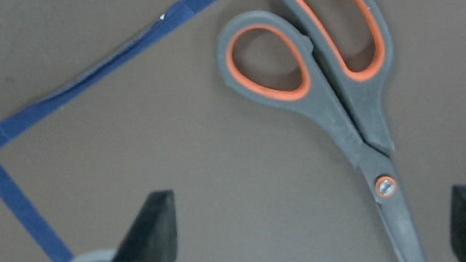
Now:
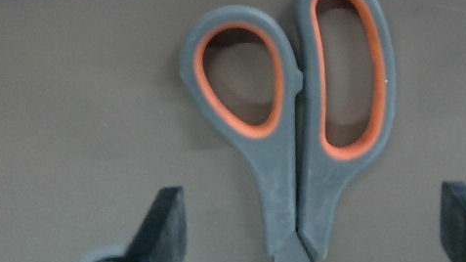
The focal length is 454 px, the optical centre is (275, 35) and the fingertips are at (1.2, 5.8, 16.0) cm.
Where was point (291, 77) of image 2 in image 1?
[301, 43]
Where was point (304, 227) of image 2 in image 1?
[368, 136]
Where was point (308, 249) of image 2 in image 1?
[379, 149]
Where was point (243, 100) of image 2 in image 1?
[277, 76]
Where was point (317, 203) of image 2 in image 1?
[368, 116]
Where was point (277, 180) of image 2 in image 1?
[332, 116]
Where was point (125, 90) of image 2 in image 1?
[196, 114]
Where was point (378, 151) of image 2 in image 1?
[390, 58]
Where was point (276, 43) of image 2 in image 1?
[278, 27]
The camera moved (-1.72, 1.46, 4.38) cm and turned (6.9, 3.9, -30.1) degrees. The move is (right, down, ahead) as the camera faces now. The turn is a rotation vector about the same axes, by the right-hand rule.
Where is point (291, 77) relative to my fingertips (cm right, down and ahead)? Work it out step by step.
In image 1: (301, 43)
Lens distortion: small
Corrected for the turn = (301, 43) rotated by (-6.9, -3.9, 30.1) degrees = (250, 100)
Disparity in x = 250 - 291 = -41 px
Pixels from centre = 250 - 275 = -25 px
Depth = (focal length * move right - pixels from centre * move ahead) / disparity = (454 * (-1.72) - (-25) * 4.38) / (-41) = (-780.88 - (-109.5)) / (-41) = -671.38 / (-41) = 16.4 cm
Right of the camera = (x - centre x) * depth / focal length = (291 - 275) * 16.4 / 454 = 0.6 cm
Down from the camera = (y - centre y) * depth / focal length = (77 - 35) * 16.4 / 454 = 1.5 cm
From the fingertips = (right, down, depth) - fingertips = (0.6, 1.5, 16.4) - (1.2, 5.8, 16.0) = (-0.6, -4.3, 0.4) cm
Between the fingers? no
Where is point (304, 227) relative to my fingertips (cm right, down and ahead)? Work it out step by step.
In image 1: (368, 136)
Lens distortion: small
Corrected for the turn = (368, 136) rotated by (-6.9, -3.9, 30.1) degrees = (261, 218)
Disparity in x = 261 - 304 = -43 px
Pixels from centre = 261 - 275 = -14 px
Depth = (focal length * move right - pixels from centre * move ahead) / disparity = (454 * (-1.72) - (-14) * 4.38) / (-43) = (-780.88 - (-61.32)) / (-43) = -719.56 / (-43) = 16.7 cm
Right of the camera = (x - centre x) * depth / focal length = (304 - 275) * 16.7 / 454 = 1.1 cm
Down from the camera = (y - centre y) * depth / focal length = (227 - 35) * 16.7 / 454 = 7.1 cm
From the fingertips = (right, down, depth) - fingertips = (1.1, 7.1, 16.7) - (1.2, 5.8, 16.0) = (-0.1, 1.3, 0.7) cm
Between the fingers? maybe
